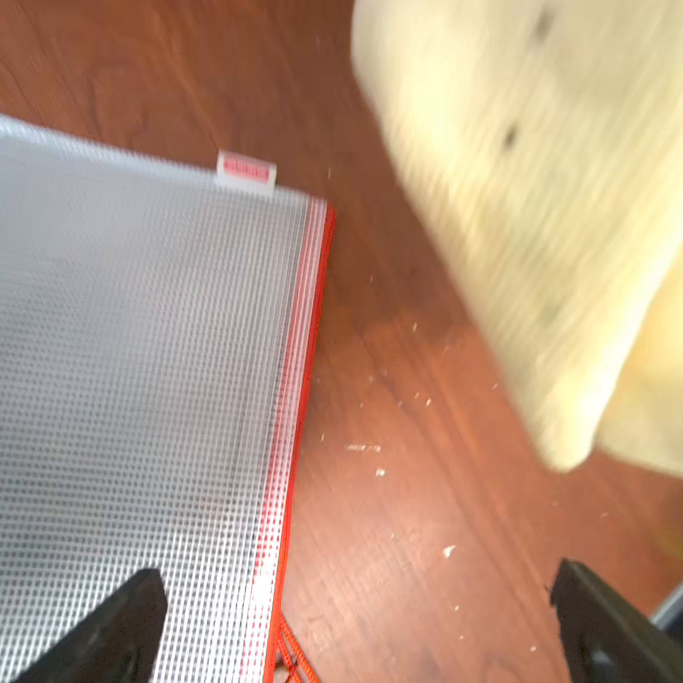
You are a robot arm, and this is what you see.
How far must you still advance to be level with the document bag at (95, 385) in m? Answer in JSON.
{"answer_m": 0.096}
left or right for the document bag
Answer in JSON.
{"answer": "left"}
